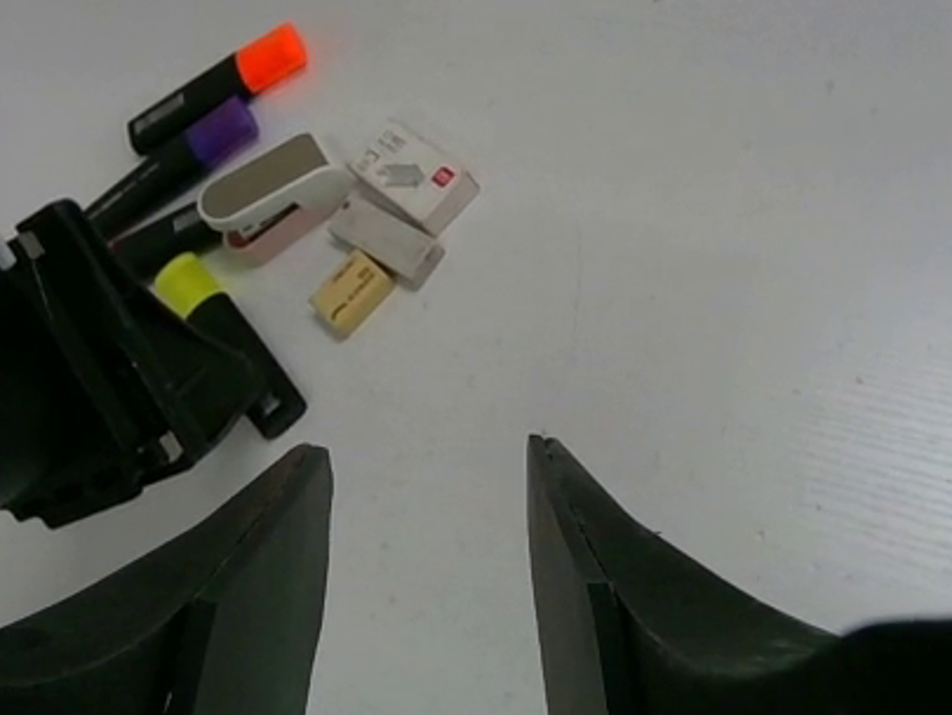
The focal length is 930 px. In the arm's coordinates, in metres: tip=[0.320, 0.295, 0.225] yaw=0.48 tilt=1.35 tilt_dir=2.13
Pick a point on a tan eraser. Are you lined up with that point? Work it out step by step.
Tan eraser: at (353, 292)
Spot straight below the gripper: (661, 638)
Gap right in the picture ≈ -0.112 m
Gap up in the picture ≈ 0.147 m
Picture right, in the arm's axes = (cos(yaw), sin(yaw)) = (cos(0.48), sin(0.48)) = (0.887, 0.462)
Picture up, in the arm's axes = (-sin(yaw), cos(yaw)) = (-0.462, 0.887)
Move = gap right × picture right + gap up × picture up = -0.112 × (0.887, 0.462) + 0.147 × (-0.462, 0.887) = (-0.167, 0.079) m
Target = tip + move = (0.320, 0.295) + (-0.167, 0.079) = (0.153, 0.374) m
Distance to move = √((-0.167)² + 0.079²) = 0.185 m
Lined up (within 0.02 m)? 0.185 ≥ 0.02, so no
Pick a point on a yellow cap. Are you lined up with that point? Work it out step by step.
Yellow cap: at (182, 285)
Spot straight below the gripper: (661, 638)
Gap right in the picture ≈ -0.200 m
Gap up in the picture ≈ 0.167 m
Picture right, in the arm's axes = (cos(yaw), sin(yaw)) = (cos(0.48), sin(0.48)) = (0.887, 0.462)
Picture up, in the arm's axes = (-sin(yaw), cos(yaw)) = (-0.462, 0.887)
Move = gap right × picture right + gap up × picture up = -0.200 × (0.887, 0.462) + 0.167 × (-0.462, 0.887) = (-0.255, 0.056) m
Target = tip + move = (0.320, 0.295) + (-0.255, 0.056) = (0.065, 0.351) m
Distance to move = √((-0.255)² + 0.056²) = 0.261 m
Lined up (within 0.02 m)? 0.261 ≥ 0.02, so no
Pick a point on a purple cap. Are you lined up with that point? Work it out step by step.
Purple cap: at (229, 128)
Spot straight below the gripper: (661, 638)
Gap right in the picture ≈ -0.181 m
Gap up in the picture ≈ 0.250 m
Picture right, in the arm's axes = (cos(yaw), sin(yaw)) = (cos(0.48), sin(0.48)) = (0.887, 0.462)
Picture up, in the arm's axes = (-sin(yaw), cos(yaw)) = (-0.462, 0.887)
Move = gap right × picture right + gap up × picture up = -0.181 × (0.887, 0.462) + 0.250 × (-0.462, 0.887) = (-0.276, 0.138) m
Target = tip + move = (0.320, 0.295) + (-0.276, 0.138) = (0.044, 0.433) m
Distance to move = √((-0.276)² + 0.138²) = 0.309 m
Lined up (within 0.02 m)? 0.309 ≥ 0.02, so no
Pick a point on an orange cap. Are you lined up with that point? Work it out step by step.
Orange cap: at (276, 52)
Spot straight below the gripper: (661, 638)
Gap right in the picture ≈ -0.155 m
Gap up in the picture ≈ 0.287 m
Picture right, in the arm's axes = (cos(yaw), sin(yaw)) = (cos(0.48), sin(0.48)) = (0.887, 0.462)
Picture up, in the arm's axes = (-sin(yaw), cos(yaw)) = (-0.462, 0.887)
Move = gap right × picture right + gap up × picture up = -0.155 × (0.887, 0.462) + 0.287 × (-0.462, 0.887) = (-0.270, 0.183) m
Target = tip + move = (0.320, 0.295) + (-0.270, 0.183) = (0.050, 0.478) m
Distance to move = √((-0.270)² + 0.183²) = 0.326 m
Lined up (within 0.02 m)? 0.326 ≥ 0.02, so no
